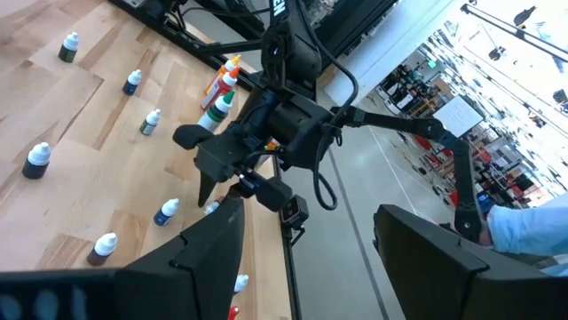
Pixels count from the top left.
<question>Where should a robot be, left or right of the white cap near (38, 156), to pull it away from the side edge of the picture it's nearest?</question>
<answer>Right</answer>
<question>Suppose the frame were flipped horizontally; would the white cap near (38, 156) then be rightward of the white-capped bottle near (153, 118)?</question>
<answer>Yes</answer>
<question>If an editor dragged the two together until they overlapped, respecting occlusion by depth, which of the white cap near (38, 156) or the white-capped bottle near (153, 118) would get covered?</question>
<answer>The white-capped bottle</answer>
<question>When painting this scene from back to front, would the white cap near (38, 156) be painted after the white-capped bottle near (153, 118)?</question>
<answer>Yes</answer>
